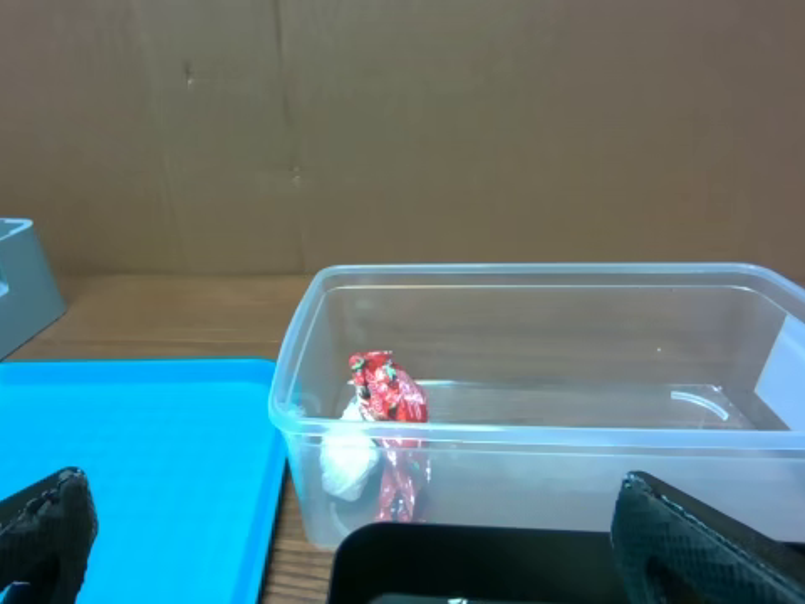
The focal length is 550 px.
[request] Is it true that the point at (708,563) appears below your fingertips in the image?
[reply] Yes
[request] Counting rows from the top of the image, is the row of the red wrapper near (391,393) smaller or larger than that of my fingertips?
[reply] Smaller
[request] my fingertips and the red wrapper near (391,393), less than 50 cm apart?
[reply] Yes
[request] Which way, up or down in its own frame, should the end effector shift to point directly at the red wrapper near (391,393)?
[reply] Down
